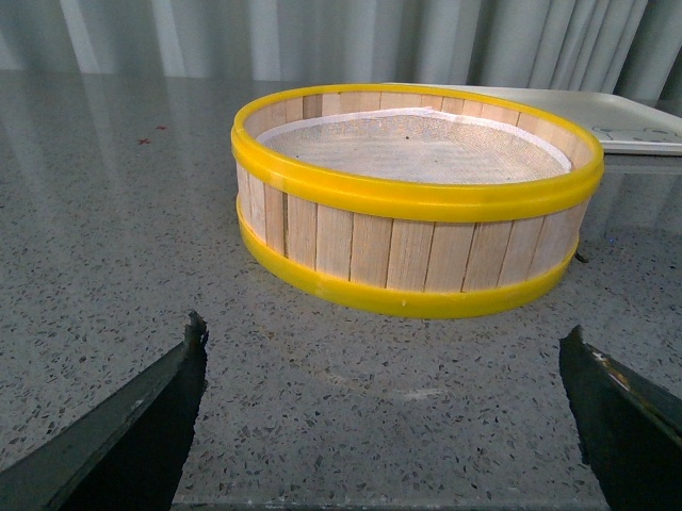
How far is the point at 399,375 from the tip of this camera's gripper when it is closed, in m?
0.08

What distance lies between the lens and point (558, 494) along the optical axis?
0.13 metres

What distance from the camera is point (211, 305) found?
205 millimetres

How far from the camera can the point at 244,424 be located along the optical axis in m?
0.15

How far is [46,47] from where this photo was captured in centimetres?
68.4

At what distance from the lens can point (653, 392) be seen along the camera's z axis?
78mm

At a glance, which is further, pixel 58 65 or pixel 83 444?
pixel 58 65

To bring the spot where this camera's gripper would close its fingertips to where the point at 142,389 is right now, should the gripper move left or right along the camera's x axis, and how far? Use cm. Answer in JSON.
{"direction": "left", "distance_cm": 4.5}

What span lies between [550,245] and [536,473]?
0.11 m

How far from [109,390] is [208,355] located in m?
0.04

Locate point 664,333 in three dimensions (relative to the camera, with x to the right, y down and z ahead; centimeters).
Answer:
(15.6, 3.5, 20.3)

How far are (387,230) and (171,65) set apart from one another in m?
0.66

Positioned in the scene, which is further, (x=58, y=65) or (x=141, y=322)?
(x=58, y=65)

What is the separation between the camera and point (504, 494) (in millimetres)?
132

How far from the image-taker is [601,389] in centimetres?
8.4

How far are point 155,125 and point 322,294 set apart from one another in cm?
35.0

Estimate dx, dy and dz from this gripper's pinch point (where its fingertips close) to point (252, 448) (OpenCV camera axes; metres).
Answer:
(-0.039, 0.042, 0.041)

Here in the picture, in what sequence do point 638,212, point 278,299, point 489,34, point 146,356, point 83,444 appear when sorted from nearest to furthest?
point 83,444 < point 146,356 < point 278,299 < point 638,212 < point 489,34

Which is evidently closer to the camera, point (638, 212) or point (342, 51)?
point (638, 212)

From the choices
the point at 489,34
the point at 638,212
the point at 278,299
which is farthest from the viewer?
the point at 489,34

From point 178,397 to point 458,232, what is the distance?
131 mm

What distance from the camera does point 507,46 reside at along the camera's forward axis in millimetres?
692

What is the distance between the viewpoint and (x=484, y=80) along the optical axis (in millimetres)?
739

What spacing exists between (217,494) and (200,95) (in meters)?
0.58

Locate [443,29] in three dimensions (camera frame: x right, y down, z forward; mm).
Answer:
(166, -373, 676)

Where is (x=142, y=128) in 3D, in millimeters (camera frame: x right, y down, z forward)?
(-209, -141, 445)

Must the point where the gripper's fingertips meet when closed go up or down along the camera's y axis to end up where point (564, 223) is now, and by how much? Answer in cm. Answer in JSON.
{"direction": "up", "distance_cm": 4.0}
